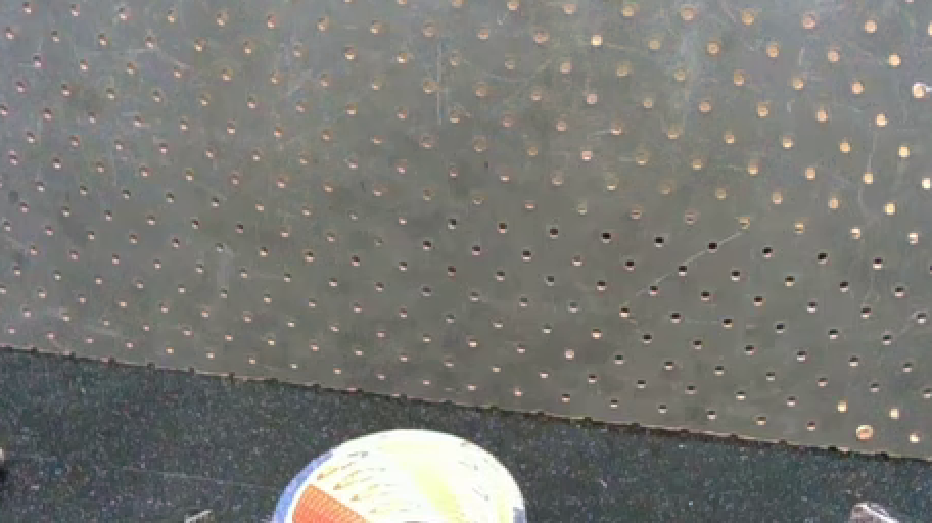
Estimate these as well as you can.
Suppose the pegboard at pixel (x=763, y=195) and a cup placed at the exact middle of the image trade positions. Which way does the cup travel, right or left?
right
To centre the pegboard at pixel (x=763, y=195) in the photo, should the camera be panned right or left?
right
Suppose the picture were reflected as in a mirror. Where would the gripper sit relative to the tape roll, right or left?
left
